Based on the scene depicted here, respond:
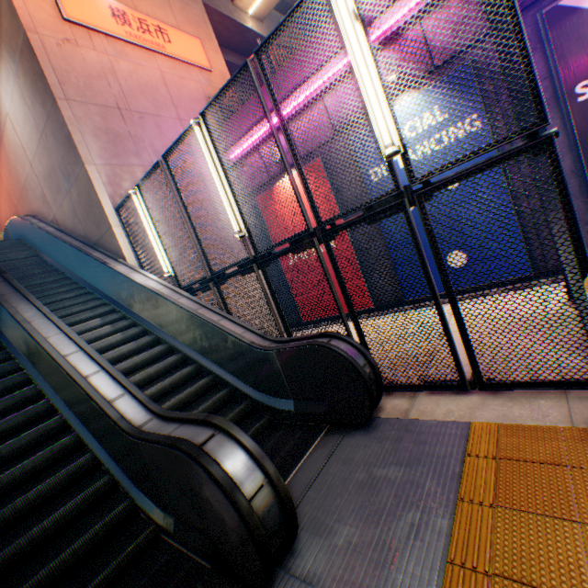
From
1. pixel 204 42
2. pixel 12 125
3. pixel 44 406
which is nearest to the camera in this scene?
pixel 44 406

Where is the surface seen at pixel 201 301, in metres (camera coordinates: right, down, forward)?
(-1.71, 0.14, 5.45)

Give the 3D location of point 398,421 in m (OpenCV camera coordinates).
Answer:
(1.25, 1.52, 3.52)

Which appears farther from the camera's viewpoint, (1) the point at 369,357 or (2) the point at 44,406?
(2) the point at 44,406

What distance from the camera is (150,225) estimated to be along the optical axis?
245 inches

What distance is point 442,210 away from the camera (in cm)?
652

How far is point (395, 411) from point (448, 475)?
3.85ft

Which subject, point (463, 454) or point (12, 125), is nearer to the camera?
point (463, 454)

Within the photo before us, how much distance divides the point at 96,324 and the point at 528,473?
7.17m

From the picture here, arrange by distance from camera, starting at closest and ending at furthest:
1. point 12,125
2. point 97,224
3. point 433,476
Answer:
point 433,476 → point 97,224 → point 12,125

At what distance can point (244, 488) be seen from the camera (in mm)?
2109

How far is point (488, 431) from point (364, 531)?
1524mm

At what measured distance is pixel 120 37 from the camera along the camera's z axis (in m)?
7.99

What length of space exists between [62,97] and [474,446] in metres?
9.88

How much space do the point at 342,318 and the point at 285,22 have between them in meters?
3.70

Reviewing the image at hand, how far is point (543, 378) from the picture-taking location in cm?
303

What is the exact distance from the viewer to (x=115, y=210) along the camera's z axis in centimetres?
696

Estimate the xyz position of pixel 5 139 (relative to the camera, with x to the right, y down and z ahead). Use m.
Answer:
(-8.84, -4.75, 9.02)

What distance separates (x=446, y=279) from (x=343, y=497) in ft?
8.09

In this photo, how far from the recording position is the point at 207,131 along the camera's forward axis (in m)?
4.58

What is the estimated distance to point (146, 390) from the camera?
4.75 m

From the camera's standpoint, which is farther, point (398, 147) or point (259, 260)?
point (259, 260)

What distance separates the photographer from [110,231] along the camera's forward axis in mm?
6961
